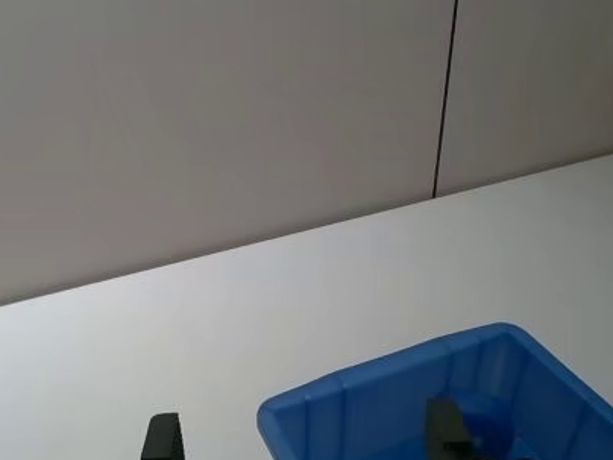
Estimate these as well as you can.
Question: what is distance of point (434, 234) to the camera
In millimeters, please. A rough figure will do.
Answer: Approximately 621 millimeters

Question: is point (32, 293) further away than 300 millimeters from cam
Answer yes or no.
Answer: Yes

Question: How far does the camera sit from point (81, 123)? In millimeters, please. A rough figure will do.
Answer: Approximately 471 millimeters

Question: depth of point (228, 418)
In millimeters, please. A rough figure will do.
Answer: Approximately 408 millimeters

Question: So how far away from us is point (286, 69) in this picture? In millimeters, please. A rough figure will do.
Answer: Approximately 534 millimeters

Question: I'd like the distance from the camera to point (249, 176). In millimeters, please. A rough figure will do.
Answer: Approximately 569 millimeters

Question: Now find how far point (70, 144) is from point (228, 418). In millimeters, please. A rough figure will do.
Answer: Approximately 251 millimeters

Question: What's the camera's distance to point (70, 144)? In millimeters, please. A rough figure will do.
Answer: Approximately 475 millimeters

